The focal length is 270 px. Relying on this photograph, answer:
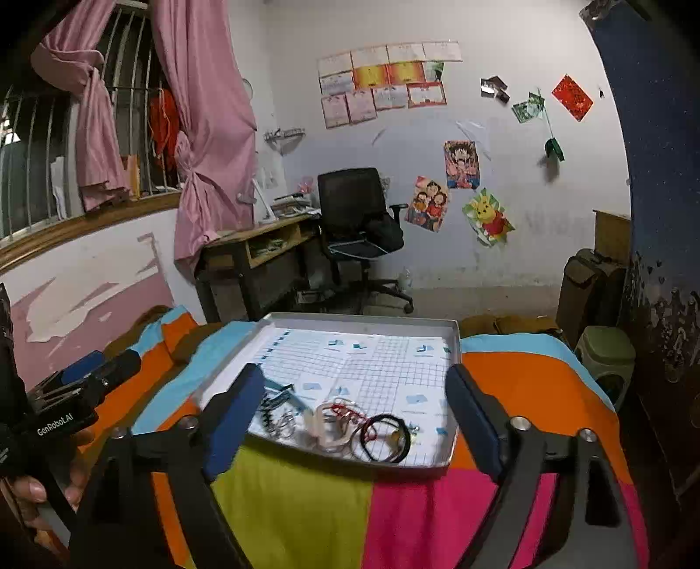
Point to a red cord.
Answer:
[350,412]

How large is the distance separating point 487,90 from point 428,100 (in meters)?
0.48

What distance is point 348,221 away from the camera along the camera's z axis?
172.6 centimetres

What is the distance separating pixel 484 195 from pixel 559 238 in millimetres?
714

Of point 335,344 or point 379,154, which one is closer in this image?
point 335,344

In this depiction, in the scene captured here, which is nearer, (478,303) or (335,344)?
(335,344)

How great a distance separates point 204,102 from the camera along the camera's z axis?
1008mm

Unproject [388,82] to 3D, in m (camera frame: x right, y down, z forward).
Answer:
(0.270, -1.576, 1.522)

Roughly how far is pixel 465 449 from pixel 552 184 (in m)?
2.09

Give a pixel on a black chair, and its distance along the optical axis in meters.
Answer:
[355,219], 1.736 meters

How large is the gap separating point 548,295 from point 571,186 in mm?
889

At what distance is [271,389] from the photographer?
328mm

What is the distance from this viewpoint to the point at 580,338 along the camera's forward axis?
78.6 cm

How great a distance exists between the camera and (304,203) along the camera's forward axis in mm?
1776

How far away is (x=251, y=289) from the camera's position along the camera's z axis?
1.10 m

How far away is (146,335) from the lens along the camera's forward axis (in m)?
0.79

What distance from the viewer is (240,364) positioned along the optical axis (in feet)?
1.33

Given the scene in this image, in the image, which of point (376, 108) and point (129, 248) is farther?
point (376, 108)

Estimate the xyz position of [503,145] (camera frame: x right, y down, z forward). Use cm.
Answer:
(109.0, -107.6, 148.9)
